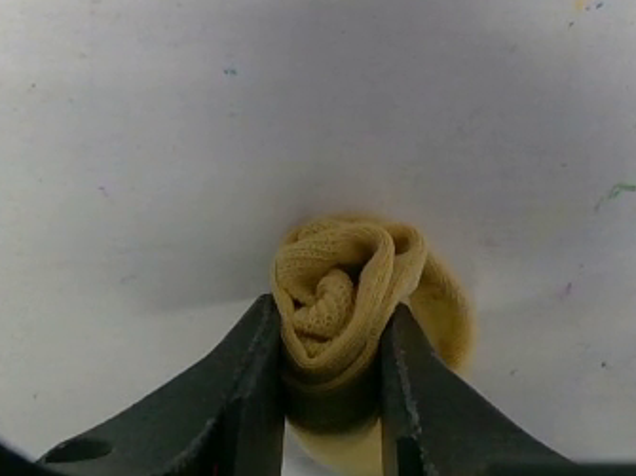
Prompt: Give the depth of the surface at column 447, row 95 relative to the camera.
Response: approximately 13.9 centimetres

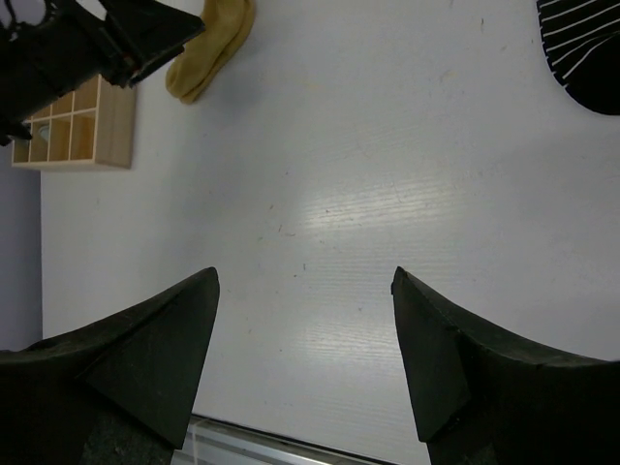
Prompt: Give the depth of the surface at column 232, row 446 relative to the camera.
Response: approximately 44.6 centimetres

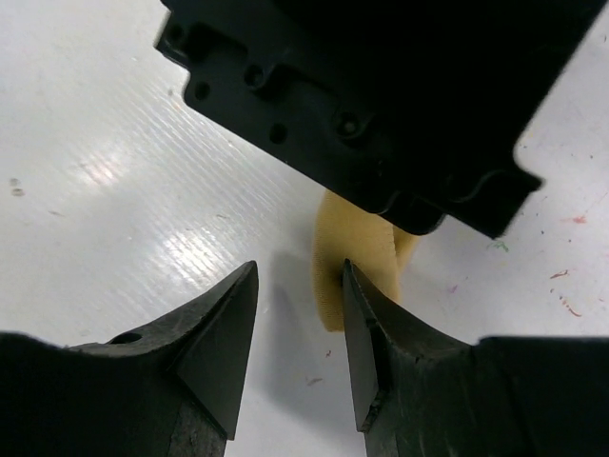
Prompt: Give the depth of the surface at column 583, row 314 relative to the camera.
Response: approximately 17.4 centimetres

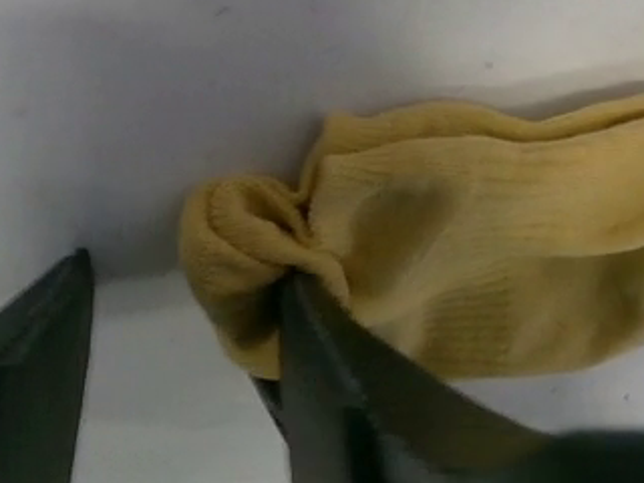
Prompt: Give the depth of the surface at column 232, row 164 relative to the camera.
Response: approximately 14.5 centimetres

